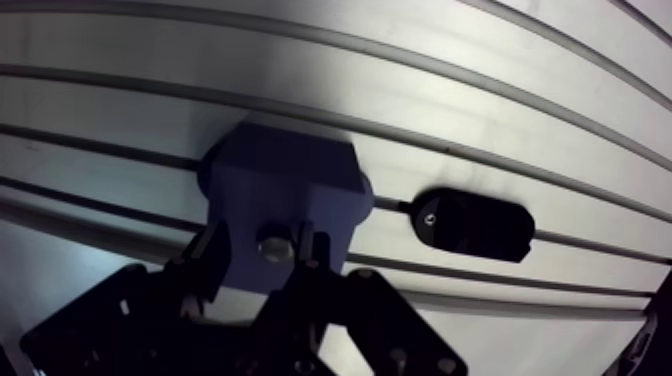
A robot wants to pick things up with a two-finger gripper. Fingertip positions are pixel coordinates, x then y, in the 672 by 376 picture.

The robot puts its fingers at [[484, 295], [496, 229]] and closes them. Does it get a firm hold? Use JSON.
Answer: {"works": false, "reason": "finger_hits_object"}

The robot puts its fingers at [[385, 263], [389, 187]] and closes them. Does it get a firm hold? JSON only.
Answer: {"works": false, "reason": "misses"}

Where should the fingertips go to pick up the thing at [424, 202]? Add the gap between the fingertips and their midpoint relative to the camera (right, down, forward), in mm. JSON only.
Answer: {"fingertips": [[475, 259], [487, 184]], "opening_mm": 64, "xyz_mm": [110, 19, 267]}

